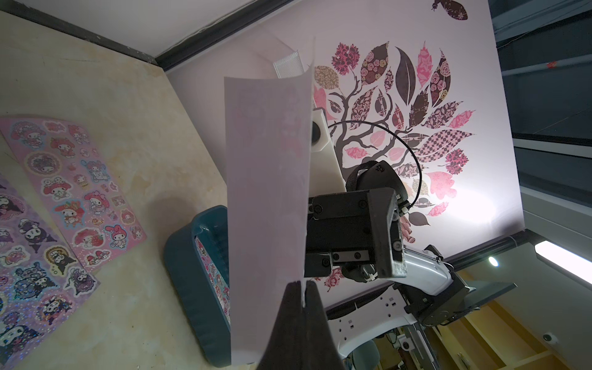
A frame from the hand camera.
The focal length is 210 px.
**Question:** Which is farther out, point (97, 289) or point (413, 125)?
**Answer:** Point (413, 125).

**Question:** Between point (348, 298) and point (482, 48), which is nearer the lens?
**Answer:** Point (482, 48).

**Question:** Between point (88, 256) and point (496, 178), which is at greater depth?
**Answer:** Point (496, 178).

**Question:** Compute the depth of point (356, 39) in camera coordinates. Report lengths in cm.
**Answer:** 63.1cm.

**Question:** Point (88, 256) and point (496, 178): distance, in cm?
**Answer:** 110.5cm.

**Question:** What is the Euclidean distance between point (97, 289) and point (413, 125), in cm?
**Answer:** 82.5cm.

